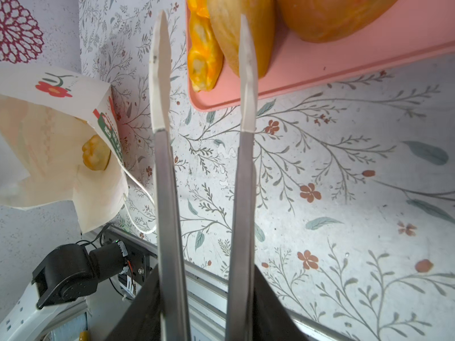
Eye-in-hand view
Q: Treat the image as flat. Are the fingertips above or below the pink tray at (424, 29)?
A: Below
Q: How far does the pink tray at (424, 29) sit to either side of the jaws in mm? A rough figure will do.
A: 155 to the right
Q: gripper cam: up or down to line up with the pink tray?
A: up
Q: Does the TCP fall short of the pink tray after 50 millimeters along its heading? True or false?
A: True
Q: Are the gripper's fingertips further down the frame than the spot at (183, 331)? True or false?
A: False
